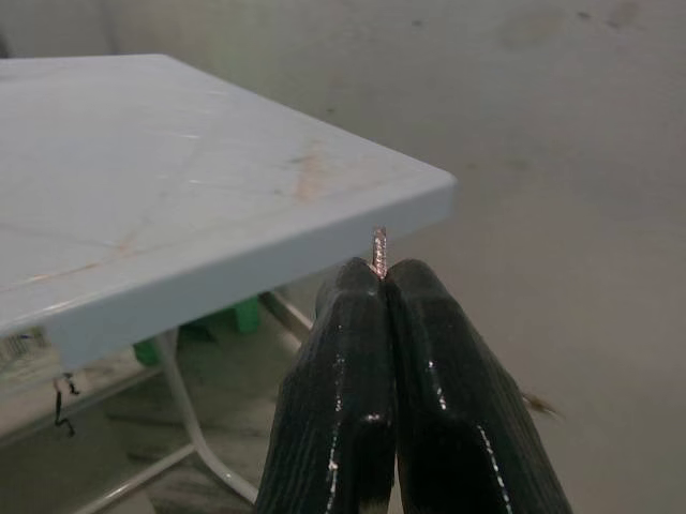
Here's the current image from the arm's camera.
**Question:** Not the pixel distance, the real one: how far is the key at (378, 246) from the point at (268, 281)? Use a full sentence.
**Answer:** The distance from the key at (378, 246) to the point at (268, 281) is 21.0 cm.

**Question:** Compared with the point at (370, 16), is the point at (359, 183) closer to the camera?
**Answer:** Yes

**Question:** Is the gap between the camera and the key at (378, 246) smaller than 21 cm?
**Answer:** Yes

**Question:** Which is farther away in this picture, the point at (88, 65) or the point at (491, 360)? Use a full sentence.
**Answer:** Of the point at (88, 65) and the point at (491, 360), the more distant from the viewpoint is the point at (88, 65).

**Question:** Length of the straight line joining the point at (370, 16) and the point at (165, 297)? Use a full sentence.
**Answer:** The direct distance between the point at (370, 16) and the point at (165, 297) works out to 69.5 cm.

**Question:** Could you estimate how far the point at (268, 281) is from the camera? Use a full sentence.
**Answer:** The distance between the camera and the point at (268, 281) comes out to 31.2 cm.

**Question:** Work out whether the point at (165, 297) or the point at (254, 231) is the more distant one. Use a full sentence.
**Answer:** Given the point at (165, 297) and the point at (254, 231), the farther one from the lens is the point at (254, 231).

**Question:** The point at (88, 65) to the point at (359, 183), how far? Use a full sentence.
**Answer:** The segment joining the point at (88, 65) and the point at (359, 183) has a length of 77.1 cm.

